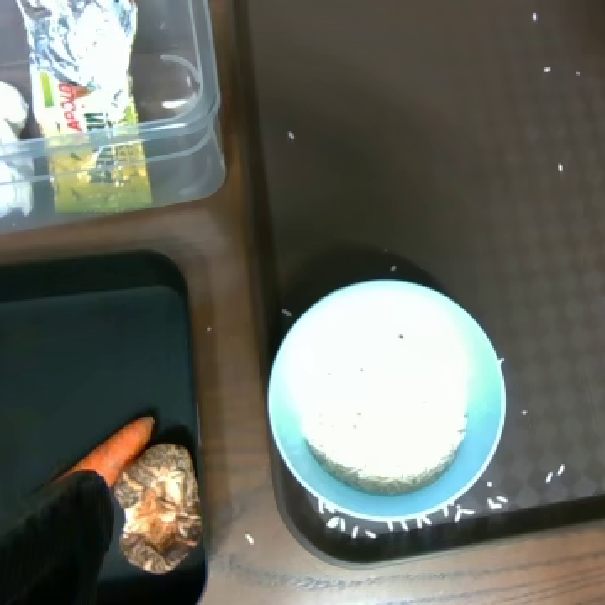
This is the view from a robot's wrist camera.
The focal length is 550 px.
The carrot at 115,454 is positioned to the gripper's left.
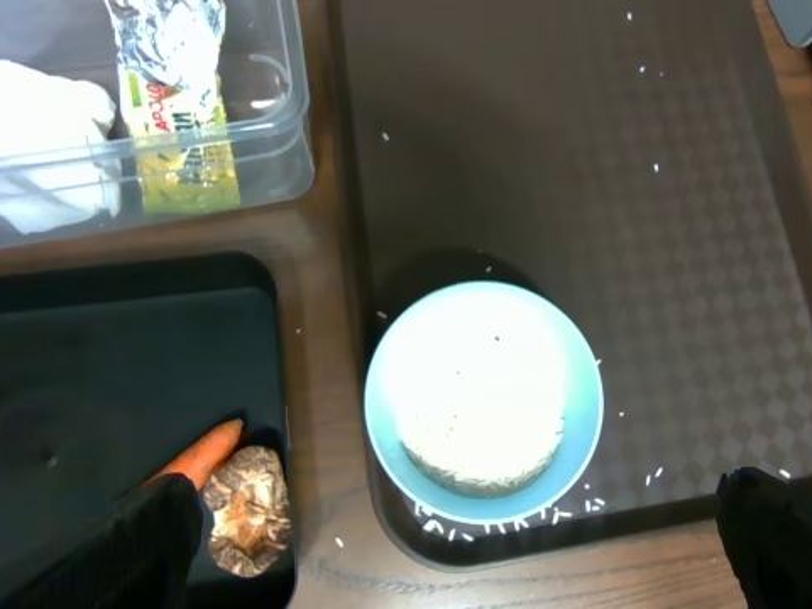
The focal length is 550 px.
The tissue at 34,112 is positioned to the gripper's left.
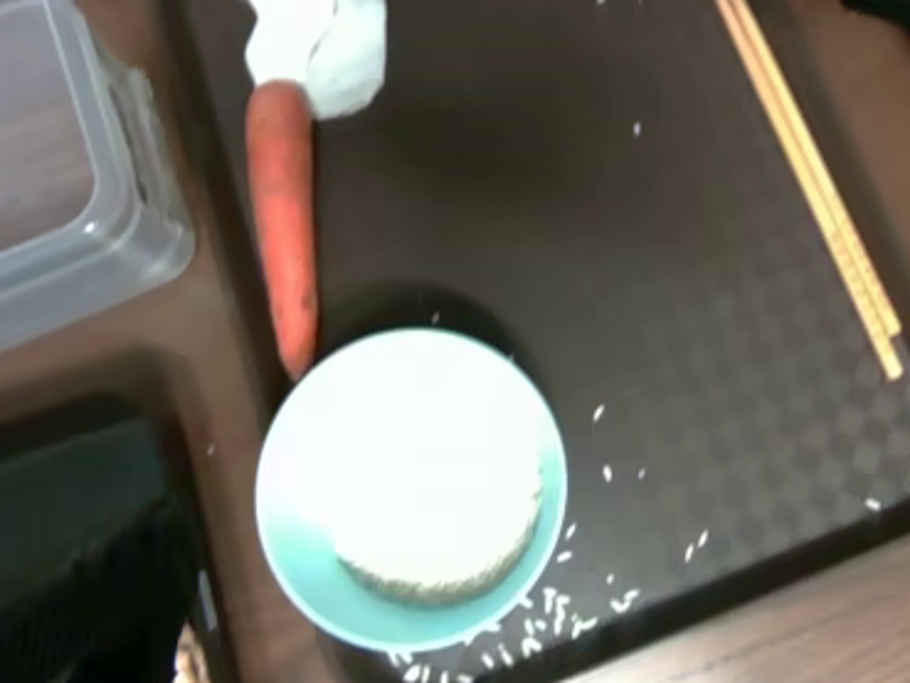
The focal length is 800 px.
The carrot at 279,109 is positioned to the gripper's left.
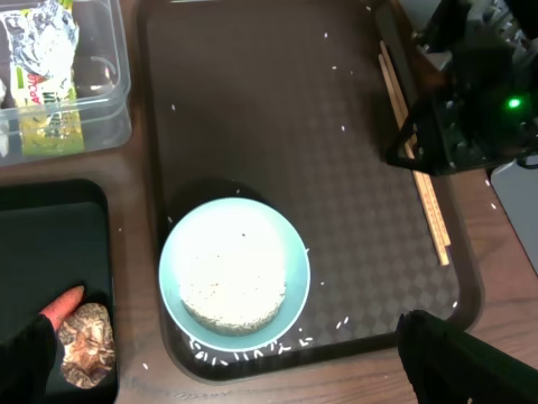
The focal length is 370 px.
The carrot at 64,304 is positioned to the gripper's left.
